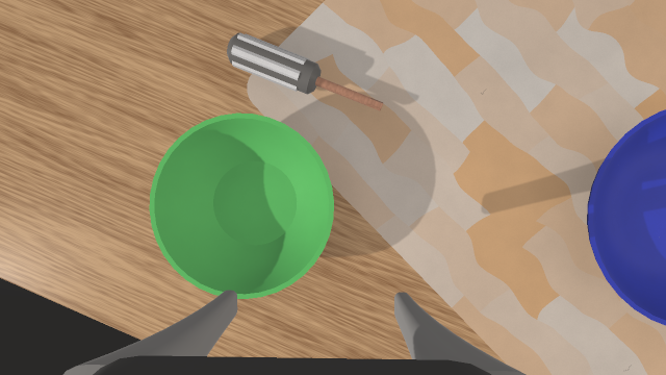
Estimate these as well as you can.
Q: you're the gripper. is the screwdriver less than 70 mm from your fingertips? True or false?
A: False
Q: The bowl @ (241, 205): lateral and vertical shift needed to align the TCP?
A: Left 56 mm, then up 37 mm
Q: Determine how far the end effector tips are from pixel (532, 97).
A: Around 200 mm
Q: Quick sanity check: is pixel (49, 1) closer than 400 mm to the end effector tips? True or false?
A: True
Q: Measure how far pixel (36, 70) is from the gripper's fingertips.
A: Around 258 mm
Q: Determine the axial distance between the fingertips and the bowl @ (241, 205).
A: Around 74 mm
